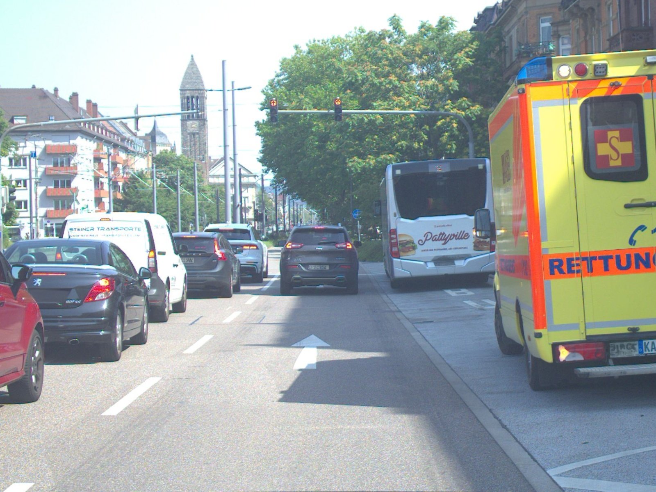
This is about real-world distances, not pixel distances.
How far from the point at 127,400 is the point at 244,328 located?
30.6ft

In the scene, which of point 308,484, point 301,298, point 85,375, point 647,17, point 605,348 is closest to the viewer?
point 308,484

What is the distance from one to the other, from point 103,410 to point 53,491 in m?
3.53

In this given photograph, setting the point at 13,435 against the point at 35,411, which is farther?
the point at 35,411

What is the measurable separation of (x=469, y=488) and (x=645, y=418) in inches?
124

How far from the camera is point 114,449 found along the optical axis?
9.45 metres

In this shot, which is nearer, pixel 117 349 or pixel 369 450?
pixel 369 450

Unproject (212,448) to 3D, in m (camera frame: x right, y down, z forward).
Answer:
(-0.77, 1.35, 9.40)

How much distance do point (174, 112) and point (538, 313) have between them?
39.0 m

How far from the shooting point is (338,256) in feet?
106

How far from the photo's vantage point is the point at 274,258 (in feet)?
129

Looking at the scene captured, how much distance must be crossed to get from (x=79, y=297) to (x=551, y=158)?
653 cm

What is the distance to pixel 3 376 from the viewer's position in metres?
10.5

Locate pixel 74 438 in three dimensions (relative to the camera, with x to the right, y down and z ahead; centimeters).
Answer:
(-181, 136, 1006)

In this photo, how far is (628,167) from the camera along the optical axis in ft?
36.2

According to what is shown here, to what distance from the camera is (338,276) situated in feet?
106

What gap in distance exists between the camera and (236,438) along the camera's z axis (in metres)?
10.0

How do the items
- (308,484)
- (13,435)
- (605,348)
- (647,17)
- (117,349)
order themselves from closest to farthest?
(308,484)
(13,435)
(605,348)
(117,349)
(647,17)

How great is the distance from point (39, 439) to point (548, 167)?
4380mm

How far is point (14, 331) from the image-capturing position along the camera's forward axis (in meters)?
10.9

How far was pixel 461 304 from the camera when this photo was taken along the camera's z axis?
26812 mm

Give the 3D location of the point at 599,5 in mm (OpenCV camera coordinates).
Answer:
(12580, -11064, 64937)

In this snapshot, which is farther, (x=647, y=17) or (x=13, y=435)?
(x=647, y=17)
